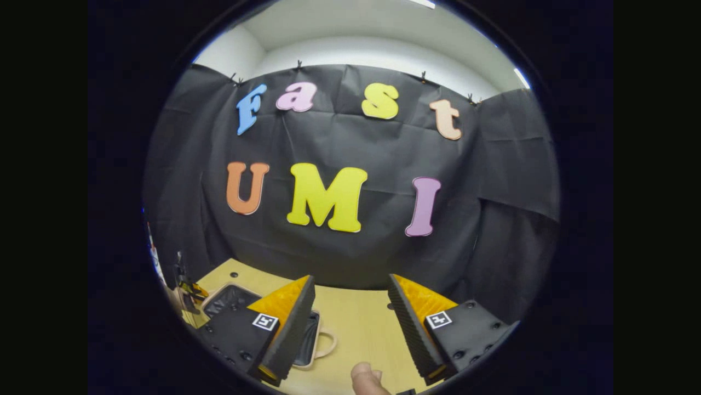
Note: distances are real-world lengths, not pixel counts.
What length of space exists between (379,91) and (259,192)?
887mm

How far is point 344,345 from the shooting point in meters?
0.47

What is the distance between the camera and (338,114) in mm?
776

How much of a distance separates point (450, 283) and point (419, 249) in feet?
1.25

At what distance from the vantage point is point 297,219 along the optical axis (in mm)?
825

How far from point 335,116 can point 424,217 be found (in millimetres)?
709

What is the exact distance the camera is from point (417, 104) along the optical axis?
0.77 m

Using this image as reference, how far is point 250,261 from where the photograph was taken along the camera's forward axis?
0.91m

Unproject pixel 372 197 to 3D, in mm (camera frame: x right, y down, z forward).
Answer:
(107, -88, 814)

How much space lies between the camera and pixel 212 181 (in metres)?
0.83

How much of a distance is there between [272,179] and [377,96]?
73.8cm

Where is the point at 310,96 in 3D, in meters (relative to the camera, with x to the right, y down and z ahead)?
(-0.207, -0.723, 0.772)

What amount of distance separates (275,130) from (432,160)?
32.43 inches

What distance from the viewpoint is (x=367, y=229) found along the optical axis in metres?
0.83

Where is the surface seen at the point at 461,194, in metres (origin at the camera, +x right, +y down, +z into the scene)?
(0.620, -0.123, 0.852)

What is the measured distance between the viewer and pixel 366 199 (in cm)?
81.5

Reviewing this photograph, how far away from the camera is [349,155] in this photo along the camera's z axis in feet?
2.60

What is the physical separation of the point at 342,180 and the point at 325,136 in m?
0.26
